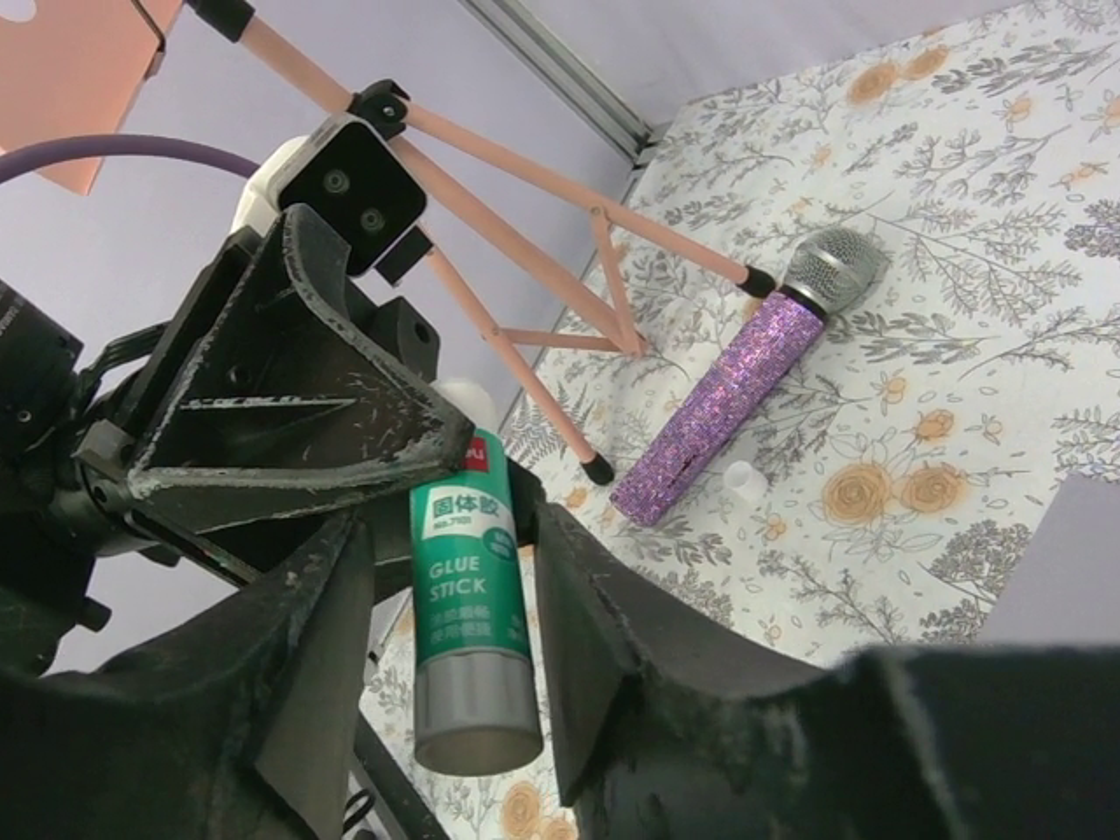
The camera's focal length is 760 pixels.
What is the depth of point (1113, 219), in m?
0.395
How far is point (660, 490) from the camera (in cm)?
52.4
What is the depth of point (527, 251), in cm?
56.5
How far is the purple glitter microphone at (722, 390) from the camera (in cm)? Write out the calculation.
Physical size ≈ 23.7 cm
Edge pixels: (617, 508), (861, 236)
Size in the image = √((861 − 617)² + (508 − 236)²) = 365 px
Distance = focal length × physical size ÷ size in the image = 760 × 23.7 ÷ 365 = 49.3 cm
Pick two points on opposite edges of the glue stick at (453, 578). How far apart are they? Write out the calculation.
Physical size ≈ 1.8 cm
Edge pixels: (414, 579), (519, 577)
Size in the image = √((519 − 414)² + (579 − 577)²) = 105 px
